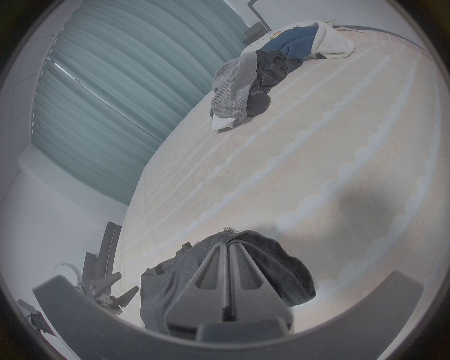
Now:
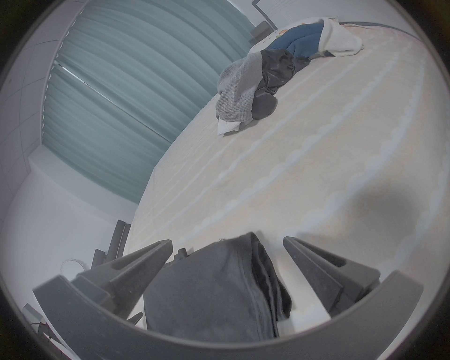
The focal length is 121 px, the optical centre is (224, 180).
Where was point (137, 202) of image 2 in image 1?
[127, 202]
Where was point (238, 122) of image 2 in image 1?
[233, 119]
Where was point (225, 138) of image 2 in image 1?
[219, 134]
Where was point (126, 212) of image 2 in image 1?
[116, 214]
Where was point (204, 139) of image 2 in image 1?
[197, 136]
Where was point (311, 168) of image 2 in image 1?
[304, 159]
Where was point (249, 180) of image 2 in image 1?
[245, 172]
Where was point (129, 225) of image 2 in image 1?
[119, 226]
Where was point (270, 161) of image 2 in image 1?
[265, 155]
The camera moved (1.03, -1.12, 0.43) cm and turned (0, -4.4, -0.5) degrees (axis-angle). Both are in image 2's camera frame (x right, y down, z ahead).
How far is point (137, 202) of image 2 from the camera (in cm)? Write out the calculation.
In image 1: (127, 202)
Lens distortion: too large to triangulate
Depth ≈ 215.6 cm
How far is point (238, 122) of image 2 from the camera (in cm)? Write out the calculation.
In image 1: (233, 119)
Lens distortion: small
Without the rotation = (233, 119) rotated by (0, 4.4, 0.5) degrees = (243, 119)
Disparity in x = 243 − 238 = 5 px, too small to triangulate
Depth ≈ 24.8 cm
